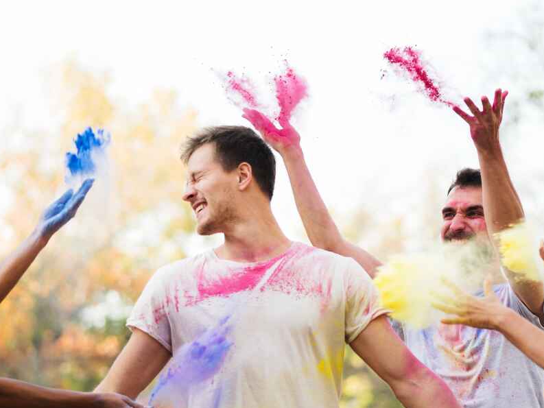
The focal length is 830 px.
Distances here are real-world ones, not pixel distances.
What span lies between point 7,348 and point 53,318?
143 cm

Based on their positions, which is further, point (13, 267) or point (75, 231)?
point (75, 231)

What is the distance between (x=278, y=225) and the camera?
12.2 feet

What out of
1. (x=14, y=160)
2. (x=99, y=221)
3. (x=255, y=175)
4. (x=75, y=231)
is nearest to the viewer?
(x=255, y=175)

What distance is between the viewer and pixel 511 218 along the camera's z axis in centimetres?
374

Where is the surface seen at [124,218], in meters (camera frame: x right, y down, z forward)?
(-3.42, 0.33, 19.16)

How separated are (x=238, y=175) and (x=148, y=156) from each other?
14.1m

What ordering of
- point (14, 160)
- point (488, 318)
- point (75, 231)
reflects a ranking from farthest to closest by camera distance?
1. point (14, 160)
2. point (75, 231)
3. point (488, 318)

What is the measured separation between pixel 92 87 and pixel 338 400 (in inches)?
693

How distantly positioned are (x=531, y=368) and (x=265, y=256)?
4.39 feet

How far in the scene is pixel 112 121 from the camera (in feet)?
65.0

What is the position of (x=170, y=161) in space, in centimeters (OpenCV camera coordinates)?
(-222, -93, 1804)

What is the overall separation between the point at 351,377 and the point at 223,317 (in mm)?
18769

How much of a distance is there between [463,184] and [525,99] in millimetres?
8412

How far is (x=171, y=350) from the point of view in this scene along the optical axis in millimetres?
3480

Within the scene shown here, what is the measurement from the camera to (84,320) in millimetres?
20586

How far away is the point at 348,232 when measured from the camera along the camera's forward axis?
20363 millimetres

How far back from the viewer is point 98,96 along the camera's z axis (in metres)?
19.6

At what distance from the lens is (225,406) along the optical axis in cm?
321

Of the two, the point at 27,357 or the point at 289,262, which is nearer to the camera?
the point at 289,262

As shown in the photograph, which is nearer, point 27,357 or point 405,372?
point 405,372

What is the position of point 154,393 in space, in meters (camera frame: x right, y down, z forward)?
(-0.49, 0.79, 3.45)

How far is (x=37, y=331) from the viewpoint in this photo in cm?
2076
